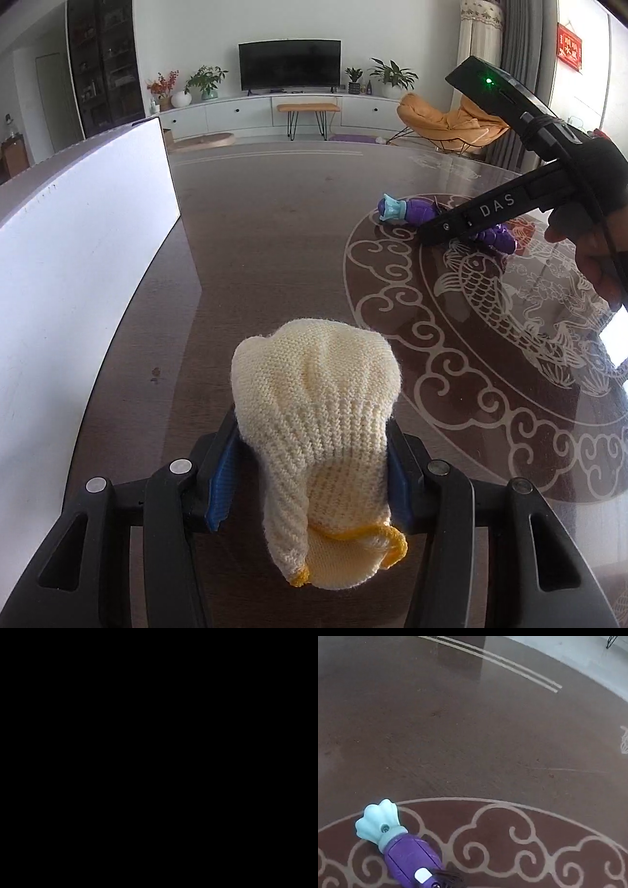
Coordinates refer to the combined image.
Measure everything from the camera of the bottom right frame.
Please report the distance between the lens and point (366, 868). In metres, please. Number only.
0.134
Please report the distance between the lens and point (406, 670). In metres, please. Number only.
0.267
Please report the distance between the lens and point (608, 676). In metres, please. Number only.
1.454
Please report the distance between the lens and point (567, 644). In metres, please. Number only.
1.690
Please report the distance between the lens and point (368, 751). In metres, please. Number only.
0.190
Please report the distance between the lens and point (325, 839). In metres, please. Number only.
0.142
